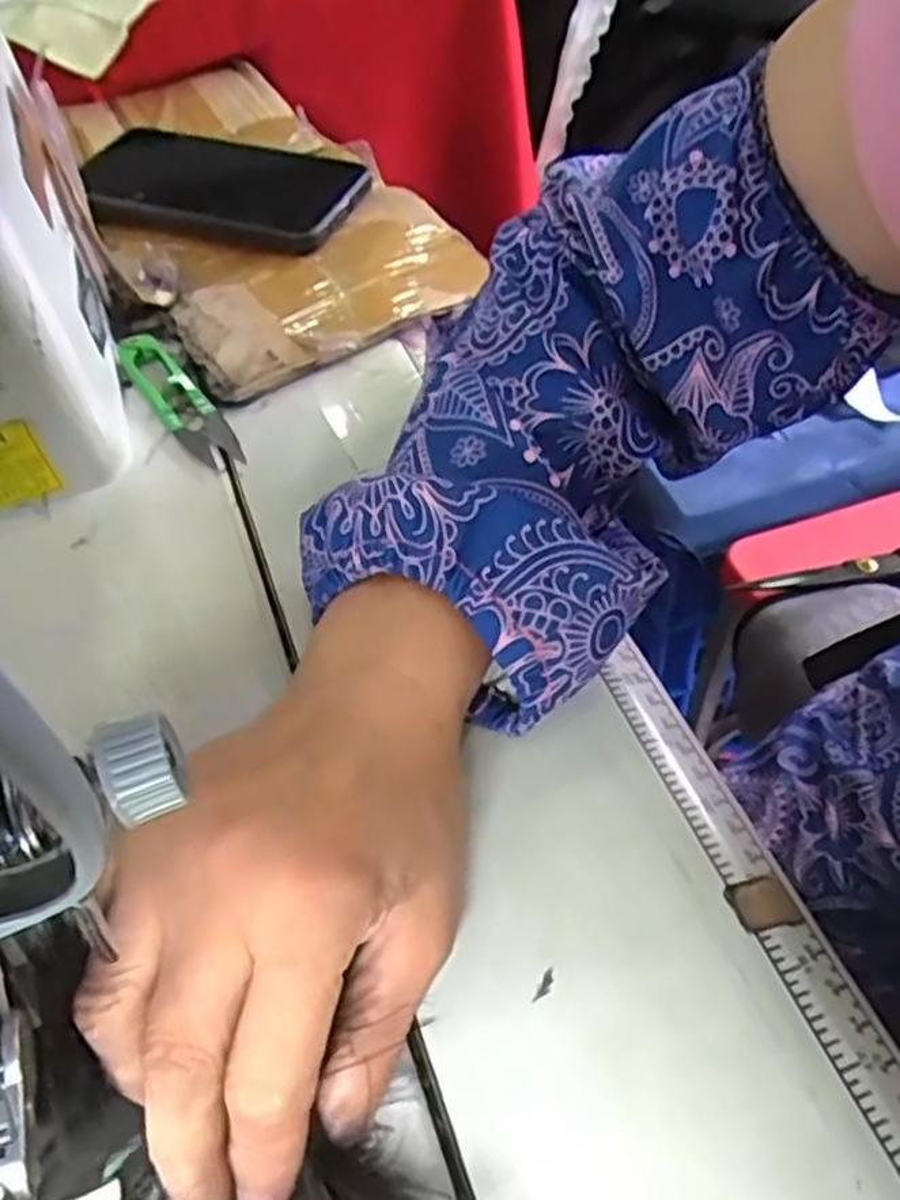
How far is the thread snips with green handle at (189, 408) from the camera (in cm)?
40.4
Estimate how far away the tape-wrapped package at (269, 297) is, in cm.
51.7
